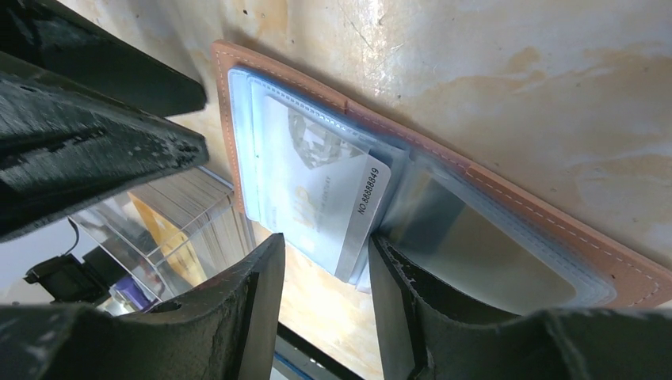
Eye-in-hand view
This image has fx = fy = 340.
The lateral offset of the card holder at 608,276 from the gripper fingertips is 0.079 m to the right.
